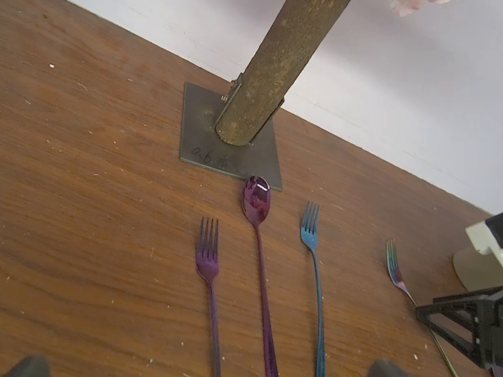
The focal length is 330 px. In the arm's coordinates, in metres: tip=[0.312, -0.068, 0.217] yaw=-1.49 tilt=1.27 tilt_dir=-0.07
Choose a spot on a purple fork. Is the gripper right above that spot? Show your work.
Purple fork: pixel (206, 255)
Going straight down, the gripper lands: below the image
Offset right in the image ≈ 0.089 m
Offset up in the image ≈ 0.159 m
Image right, in the arm's axes = (cos(yaw), sin(yaw)) = (cos(-1.49), sin(-1.49)) = (0.081, -0.997)
Image up, in the arm's axes = (-sin(yaw), cos(yaw)) = (0.997, 0.081)
Move = offset right × image right + offset up × image up = 0.089 × (0.081, -0.997) + 0.159 × (0.997, 0.081) = (0.166, -0.076) m
Target = tip + move = (0.312, -0.068) + (0.166, -0.076) = (0.478, -0.144) m
Length of the move = √(0.166² + (-0.076)²) = 0.183 m
Lined up (within 0.02 m)? 0.183 ≥ 0.02, so no
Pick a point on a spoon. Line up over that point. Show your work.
Spoon: pixel (258, 192)
Going straight down, the gripper lands: below the image
Offset right in the image ≈ 0.148 m
Offset up in the image ≈ 0.244 m
Image right, in the arm's axes = (cos(yaw), sin(yaw)) = (cos(-1.49), sin(-1.49)) = (0.081, -0.997)
Image up, in the arm's axes = (-sin(yaw), cos(yaw)) = (0.997, 0.081)
Move = offset right × image right + offset up × image up = 0.148 × (0.081, -0.997) + 0.244 × (0.997, 0.081) = (0.255, -0.128) m
Target = tip + move = (0.312, -0.068) + (0.255, -0.128) = (0.567, -0.196) m
Length of the move = √(0.255² + (-0.128)²) = 0.285 m
Lined up before the move (within 0.02 m)? 0.285 ≥ 0.02, so no
